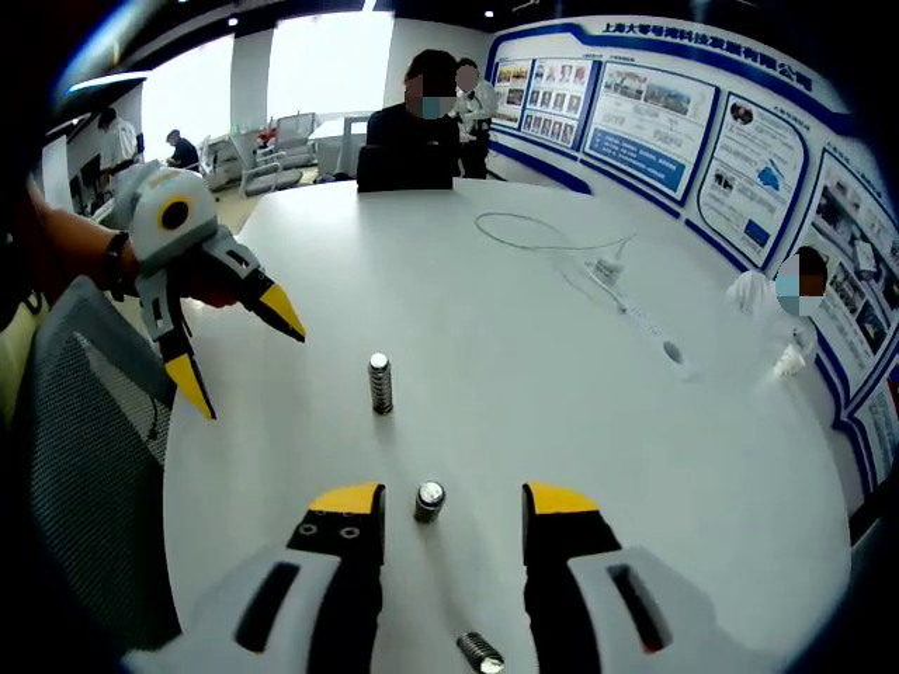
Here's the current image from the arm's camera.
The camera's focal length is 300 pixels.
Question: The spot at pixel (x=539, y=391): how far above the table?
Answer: About 0.0in

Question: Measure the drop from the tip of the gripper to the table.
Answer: About 2.9in

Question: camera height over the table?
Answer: About 8.1in

